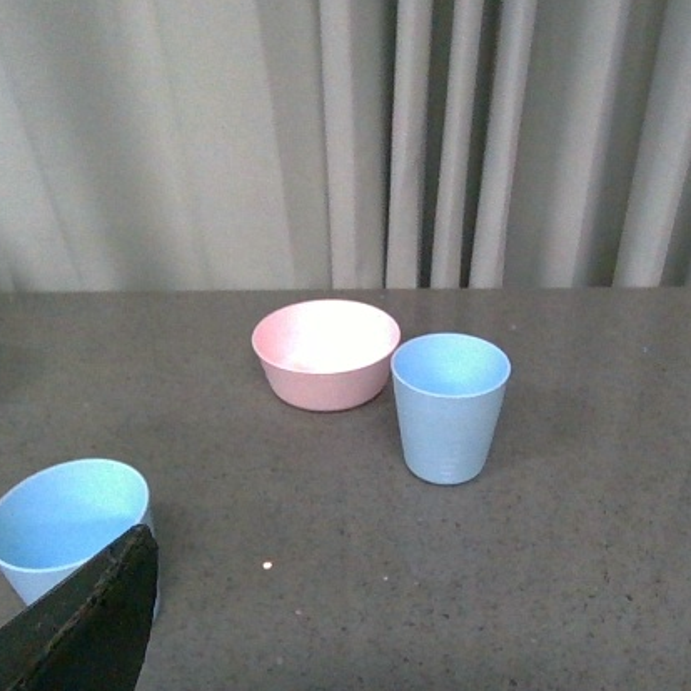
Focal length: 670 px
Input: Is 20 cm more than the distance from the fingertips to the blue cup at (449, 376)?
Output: no
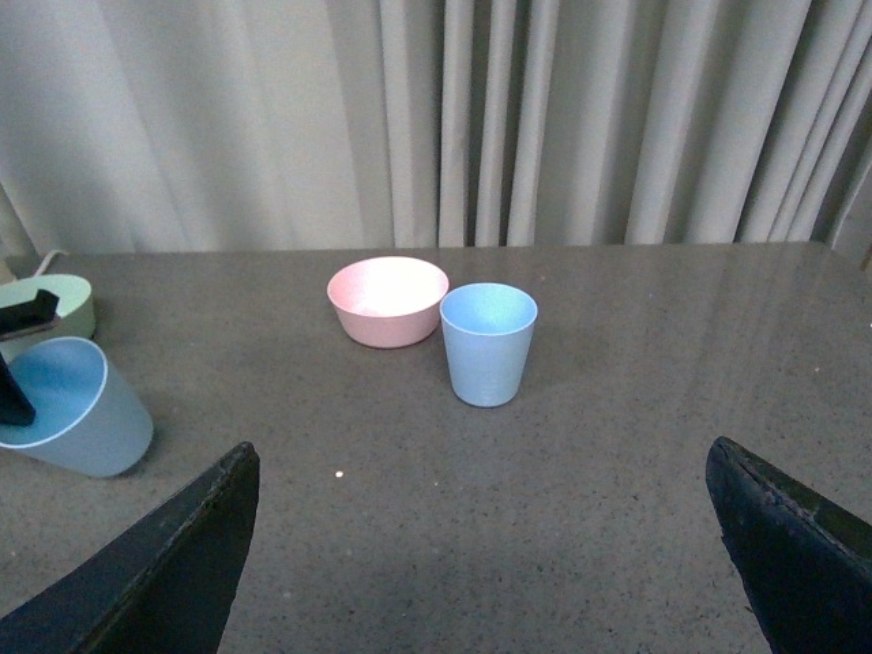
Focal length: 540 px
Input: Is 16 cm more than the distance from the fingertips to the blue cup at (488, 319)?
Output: no
